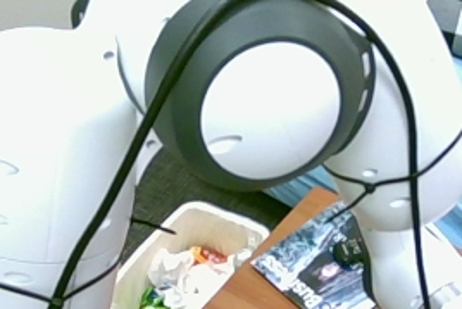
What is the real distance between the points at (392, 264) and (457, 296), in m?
0.080
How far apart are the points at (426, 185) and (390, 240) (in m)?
0.210
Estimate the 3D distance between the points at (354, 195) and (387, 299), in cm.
23.8
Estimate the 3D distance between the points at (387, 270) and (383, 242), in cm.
4.0
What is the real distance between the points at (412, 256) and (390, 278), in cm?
3.2
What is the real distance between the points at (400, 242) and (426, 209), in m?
0.202
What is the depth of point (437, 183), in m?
0.457
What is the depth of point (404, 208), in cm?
46.7
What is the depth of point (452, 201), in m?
0.478
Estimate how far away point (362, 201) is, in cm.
47.4
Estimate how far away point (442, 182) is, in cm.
45.9
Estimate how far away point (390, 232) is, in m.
0.499
